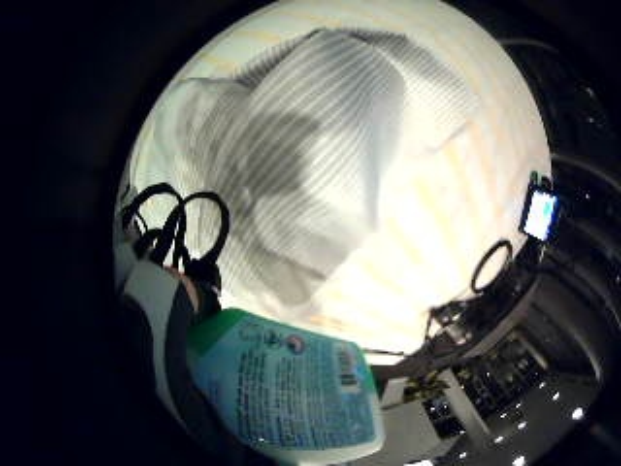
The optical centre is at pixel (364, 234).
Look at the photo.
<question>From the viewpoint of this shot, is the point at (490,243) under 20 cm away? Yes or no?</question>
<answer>No</answer>
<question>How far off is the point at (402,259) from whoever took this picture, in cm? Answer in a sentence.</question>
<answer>In camera coordinates, the point at (402,259) has a depth of 22.2 cm.</answer>
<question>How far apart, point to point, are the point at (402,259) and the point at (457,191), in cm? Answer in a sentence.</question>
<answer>The estimated distance from the point at (457,191) to the point at (402,259) is 13.1 cm.</answer>
